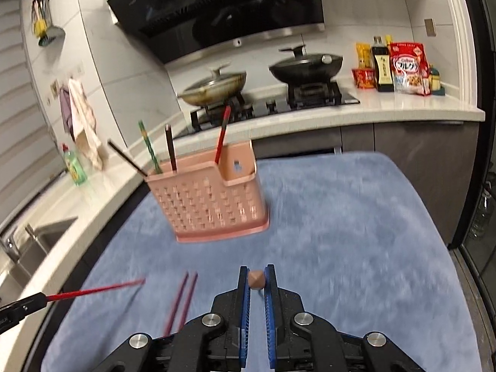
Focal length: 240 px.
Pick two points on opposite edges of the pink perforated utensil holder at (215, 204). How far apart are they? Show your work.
Physical span ≈ 16.2 cm
Edge pixels: (196, 152), (217, 239)
Span in pixels = √((217 - 196)² + (239 - 152)²) = 89 px
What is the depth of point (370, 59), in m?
0.939
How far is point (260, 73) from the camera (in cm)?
111.6
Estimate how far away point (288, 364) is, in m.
0.064
